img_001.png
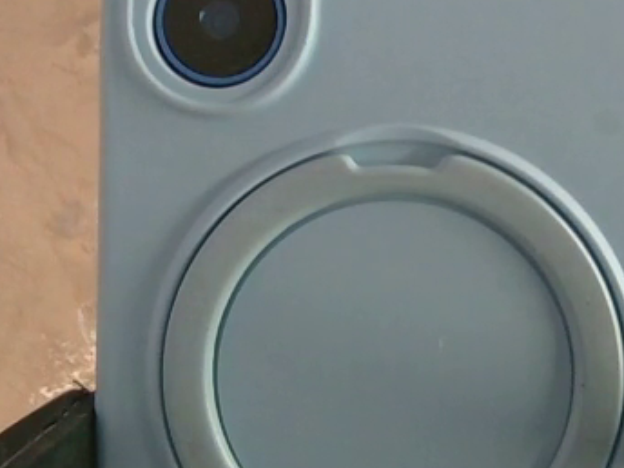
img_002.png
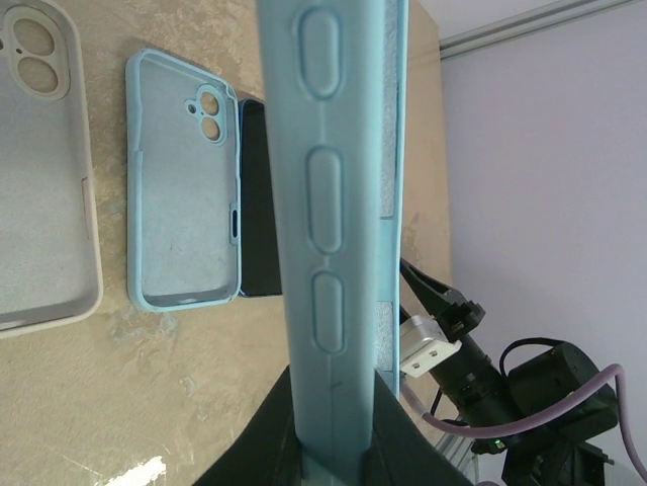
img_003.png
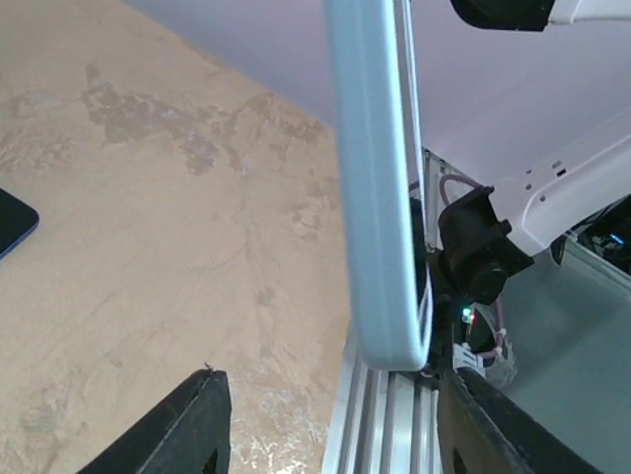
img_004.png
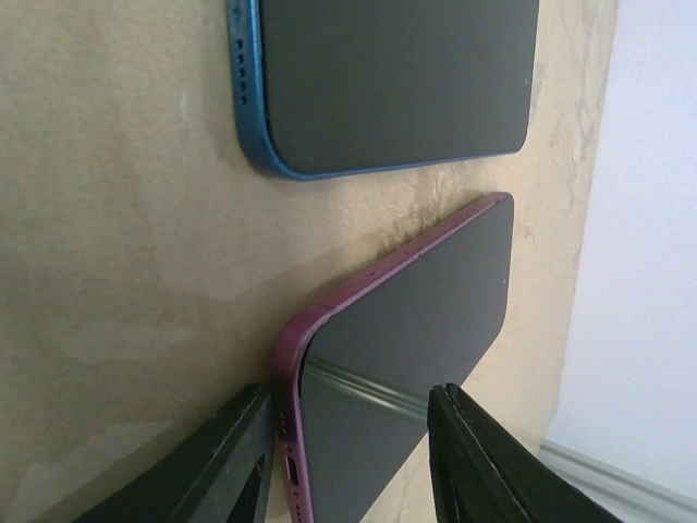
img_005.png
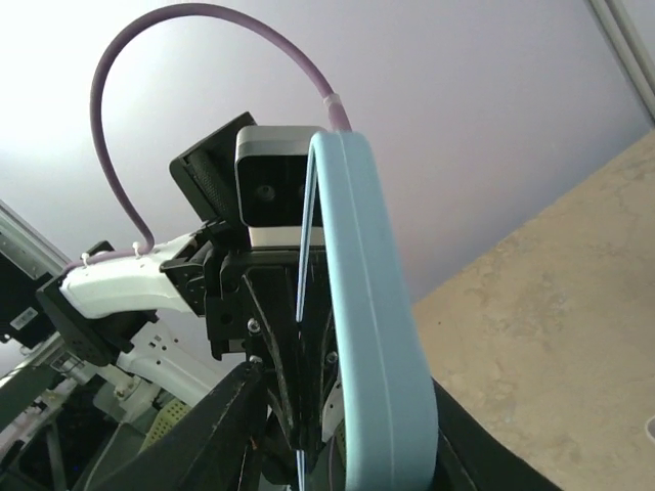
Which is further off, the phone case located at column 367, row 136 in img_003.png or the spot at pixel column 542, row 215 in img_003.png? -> The spot at pixel column 542, row 215 in img_003.png
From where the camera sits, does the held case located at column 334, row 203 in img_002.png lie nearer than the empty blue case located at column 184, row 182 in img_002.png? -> Yep
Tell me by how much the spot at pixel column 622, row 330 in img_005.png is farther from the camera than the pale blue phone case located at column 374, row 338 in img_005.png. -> Around 0.380 m
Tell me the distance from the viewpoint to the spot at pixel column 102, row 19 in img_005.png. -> Around 0.629 m
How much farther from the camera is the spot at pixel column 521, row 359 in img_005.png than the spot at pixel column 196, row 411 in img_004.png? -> 0.418 m
